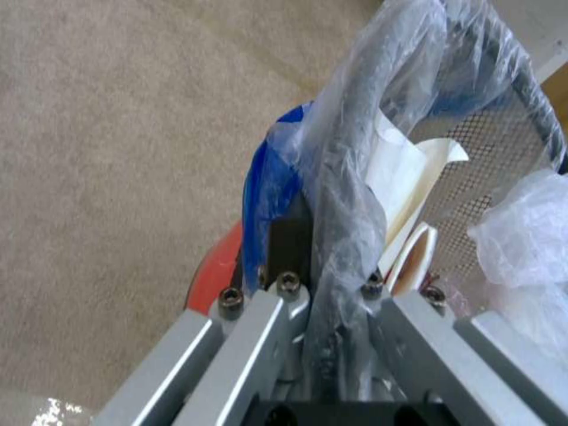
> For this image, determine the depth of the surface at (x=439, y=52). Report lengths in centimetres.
I'd say 14.1 cm.
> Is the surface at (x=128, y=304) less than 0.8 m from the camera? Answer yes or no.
Yes
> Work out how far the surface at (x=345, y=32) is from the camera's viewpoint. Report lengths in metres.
About 0.906 m.
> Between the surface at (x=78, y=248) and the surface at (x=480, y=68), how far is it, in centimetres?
They're about 47.6 cm apart.
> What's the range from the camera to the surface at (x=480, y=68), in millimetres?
I'd estimate 152 mm.
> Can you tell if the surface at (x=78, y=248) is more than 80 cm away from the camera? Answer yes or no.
No
